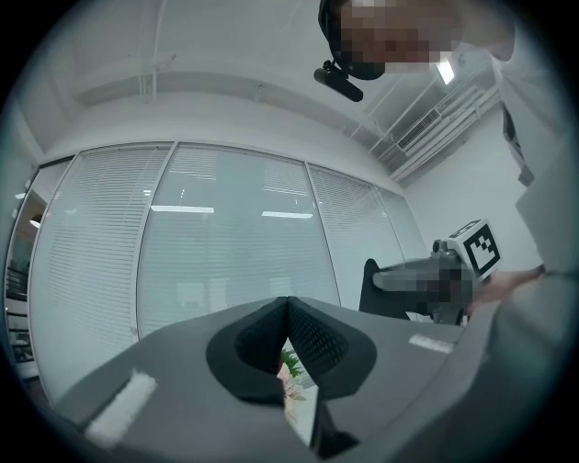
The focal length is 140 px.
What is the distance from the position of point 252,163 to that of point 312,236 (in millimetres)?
686

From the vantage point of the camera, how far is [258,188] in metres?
0.87

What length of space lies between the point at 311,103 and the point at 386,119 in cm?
131.0

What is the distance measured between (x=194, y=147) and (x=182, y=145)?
0.318 feet

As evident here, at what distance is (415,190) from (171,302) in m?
3.59

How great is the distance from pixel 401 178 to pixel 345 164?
1.66 metres

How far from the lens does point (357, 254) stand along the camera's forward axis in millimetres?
1004

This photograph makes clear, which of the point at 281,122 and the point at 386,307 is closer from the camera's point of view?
the point at 386,307

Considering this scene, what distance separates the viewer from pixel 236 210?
0.75 meters

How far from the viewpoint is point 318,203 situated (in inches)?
41.02

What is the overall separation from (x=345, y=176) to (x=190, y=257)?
1537 millimetres

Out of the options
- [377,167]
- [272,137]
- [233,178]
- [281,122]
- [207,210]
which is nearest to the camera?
[207,210]

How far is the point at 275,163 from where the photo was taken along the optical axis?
1.03m

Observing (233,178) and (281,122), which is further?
(281,122)

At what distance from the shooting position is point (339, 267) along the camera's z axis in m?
0.88

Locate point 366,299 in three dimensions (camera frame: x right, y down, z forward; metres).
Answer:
(0.122, 0.110, 0.192)

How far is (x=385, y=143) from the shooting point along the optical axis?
6.752 feet

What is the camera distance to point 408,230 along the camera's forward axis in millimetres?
1651

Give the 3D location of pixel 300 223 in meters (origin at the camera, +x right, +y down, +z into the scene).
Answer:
(0.075, -0.051, 0.894)

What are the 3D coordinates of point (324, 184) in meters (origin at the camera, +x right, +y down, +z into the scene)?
(0.318, -0.425, 1.183)

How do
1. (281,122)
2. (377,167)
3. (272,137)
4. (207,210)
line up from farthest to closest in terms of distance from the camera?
(377,167) → (281,122) → (272,137) → (207,210)

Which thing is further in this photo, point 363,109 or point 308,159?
point 363,109

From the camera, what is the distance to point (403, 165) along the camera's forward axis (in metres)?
1.99
